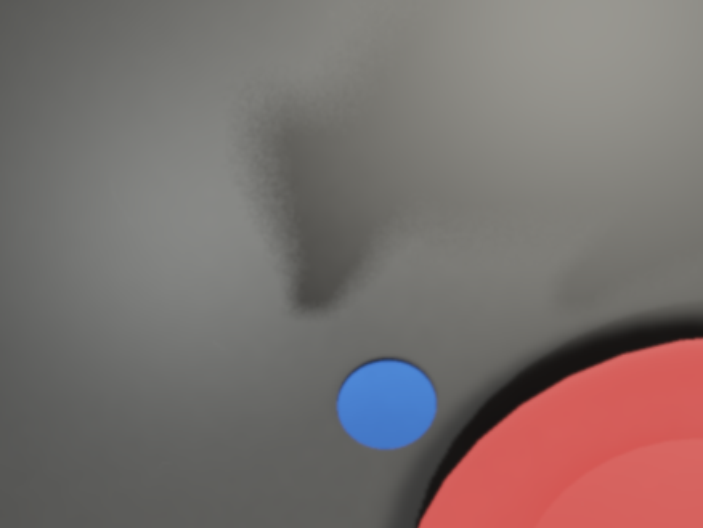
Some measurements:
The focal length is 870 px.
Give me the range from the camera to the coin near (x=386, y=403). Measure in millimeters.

Approx. 225 mm

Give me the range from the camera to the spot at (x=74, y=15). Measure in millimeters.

Approx. 194 mm

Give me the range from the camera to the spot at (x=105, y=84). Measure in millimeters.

Approx. 199 mm

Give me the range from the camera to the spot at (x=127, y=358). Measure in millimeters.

Approx. 221 mm

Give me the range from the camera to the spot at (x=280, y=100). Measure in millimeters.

Approx. 202 mm

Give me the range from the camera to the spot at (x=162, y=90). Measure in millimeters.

Approx. 200 mm

